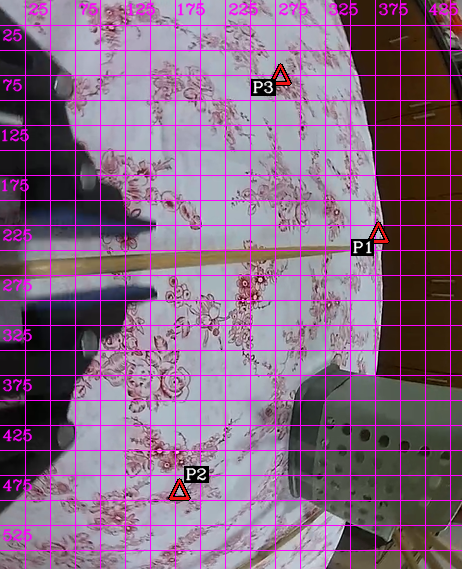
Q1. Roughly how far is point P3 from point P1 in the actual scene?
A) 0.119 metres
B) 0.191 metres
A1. B)

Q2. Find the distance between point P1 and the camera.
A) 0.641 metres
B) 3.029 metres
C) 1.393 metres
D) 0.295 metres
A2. D)

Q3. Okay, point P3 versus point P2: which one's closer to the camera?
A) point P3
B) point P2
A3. B)

